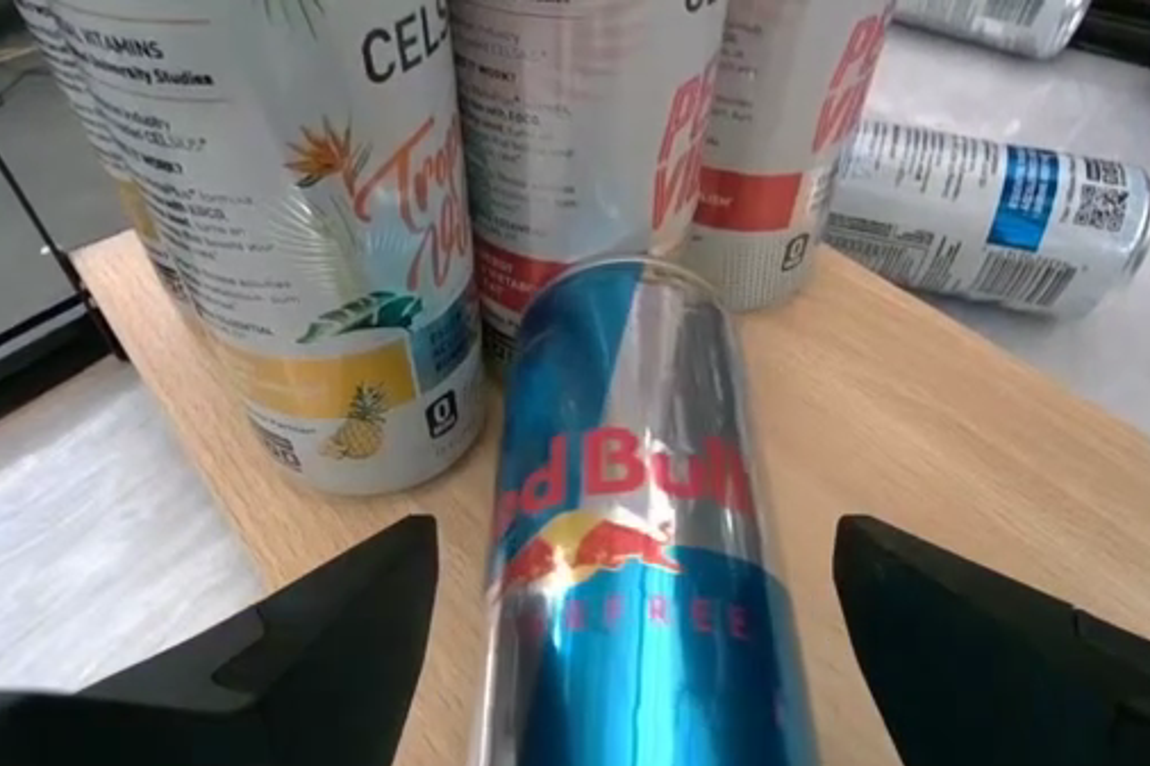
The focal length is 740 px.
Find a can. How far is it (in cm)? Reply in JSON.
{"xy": [1014, 226], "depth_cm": 24.9}
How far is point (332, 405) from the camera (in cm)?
14.5
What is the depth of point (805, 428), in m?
0.184
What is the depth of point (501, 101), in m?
0.133
